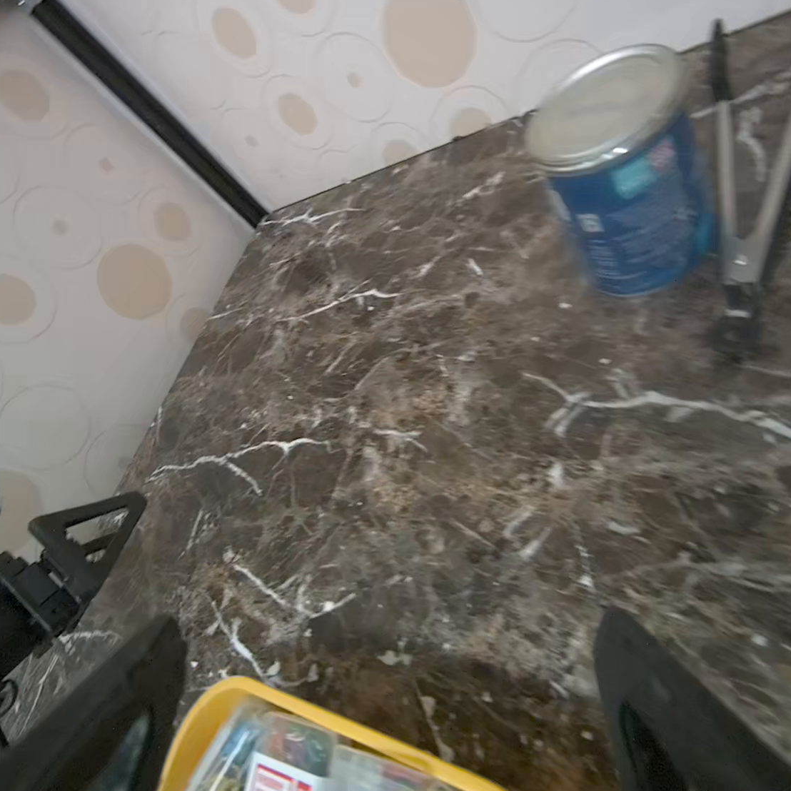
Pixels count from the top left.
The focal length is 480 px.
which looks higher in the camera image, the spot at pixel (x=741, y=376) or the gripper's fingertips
The spot at pixel (x=741, y=376)

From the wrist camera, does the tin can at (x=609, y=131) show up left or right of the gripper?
Right

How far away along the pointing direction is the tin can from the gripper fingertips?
21.4 centimeters

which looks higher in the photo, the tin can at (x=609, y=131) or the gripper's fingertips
The tin can at (x=609, y=131)

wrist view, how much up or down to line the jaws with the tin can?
7.8 centimeters up

